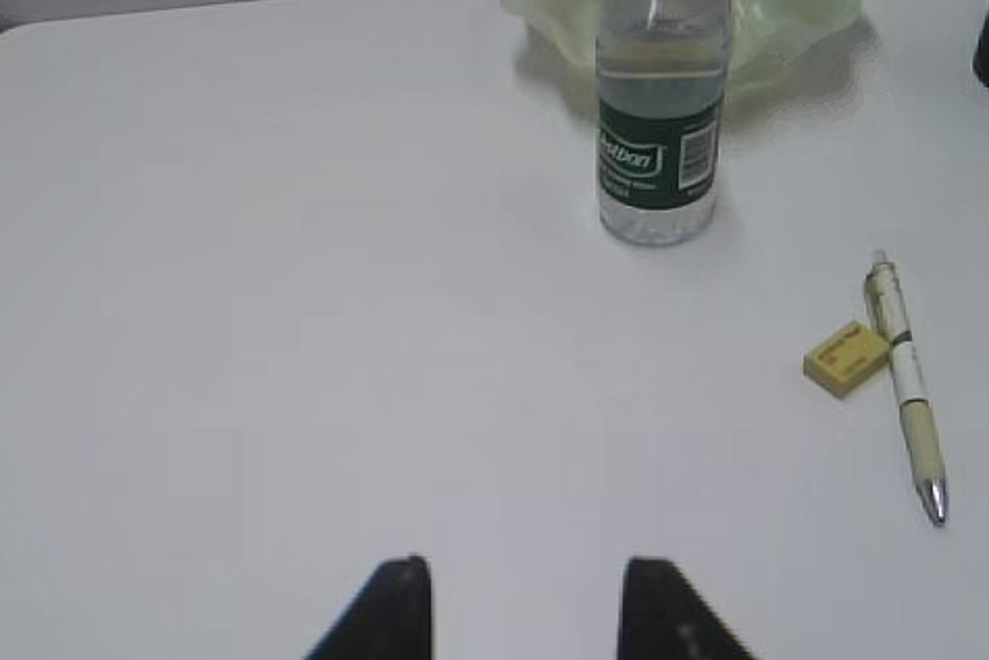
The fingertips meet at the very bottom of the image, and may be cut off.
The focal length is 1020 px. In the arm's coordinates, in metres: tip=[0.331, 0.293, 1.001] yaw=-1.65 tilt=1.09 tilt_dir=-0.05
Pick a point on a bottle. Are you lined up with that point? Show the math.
Bottle: at (663, 40)
Where the gripper would land, going straight down: below the picture
Error right in the picture ≈ 0.057 m
Error up in the picture ≈ 0.332 m
Picture right, in the arm's axes = (cos(yaw), sin(yaw)) = (cos(-1.65), sin(-1.65)) = (-0.079, -0.997)
Picture up, in the arm's axes = (-sin(yaw), cos(yaw)) = (0.997, -0.079)
Move = error right × picture right + error up × picture up = 0.057 × (-0.079, -0.997) + 0.332 × (0.997, -0.079) = (0.327, -0.083) m
Target = tip + move = (0.331, 0.293) + (0.327, -0.083) = (0.658, 0.210) m
Length of the move = √(0.327² + (-0.083)²) = 0.337 m
Lined up (within 0.02 m)? 0.337 ≥ 0.02, so no
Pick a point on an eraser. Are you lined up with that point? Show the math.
Eraser: at (854, 352)
Where the gripper would land, going straight down: below the picture
Error right in the picture ≈ 0.137 m
Error up in the picture ≈ 0.240 m
Picture right, in the arm's axes = (cos(yaw), sin(yaw)) = (cos(-1.65), sin(-1.65)) = (-0.079, -0.997)
Picture up, in the arm's axes = (-sin(yaw), cos(yaw)) = (0.997, -0.079)
Move = error right × picture right + error up × picture up = 0.137 × (-0.079, -0.997) + 0.240 × (0.997, -0.079) = (0.228, -0.156) m
Target = tip + move = (0.331, 0.293) + (0.228, -0.156) = (0.559, 0.137) m
Length of the move = √(0.228² + (-0.156)²) = 0.276 m
Lined up (within 0.02 m)? 0.276 ≥ 0.02, so no
